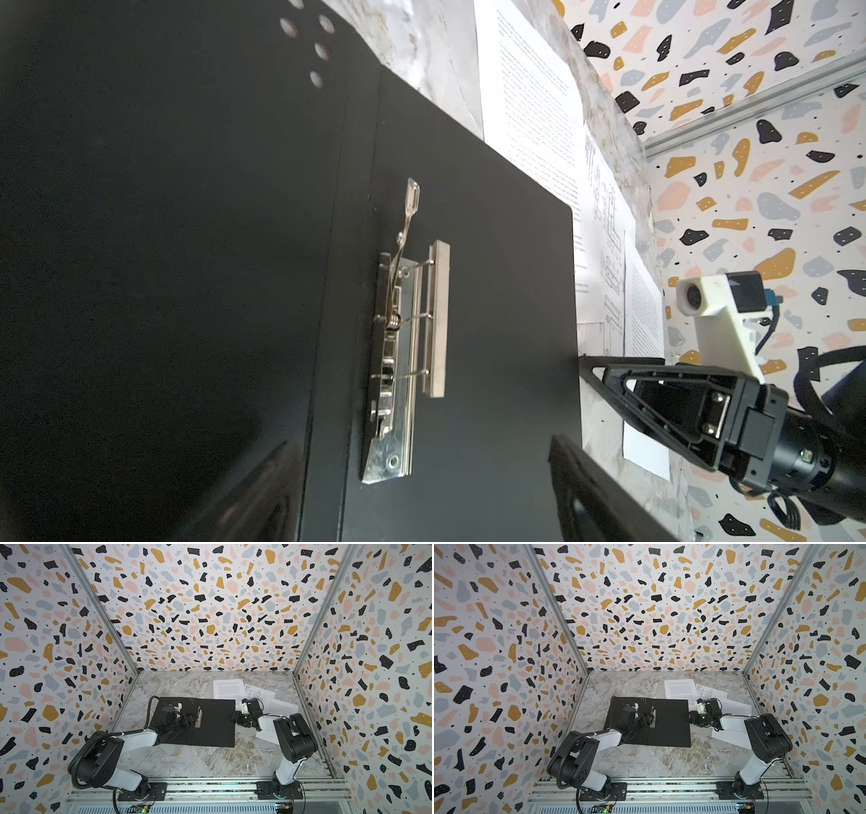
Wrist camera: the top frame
Operator: how far left right up down to get on the clip at <388, 464>
Robot: Left 17mm / down 42mm
Operator: By how much should the gripper move forward to bring its tips level with the clip at <388, 464>?
Robot: 28mm
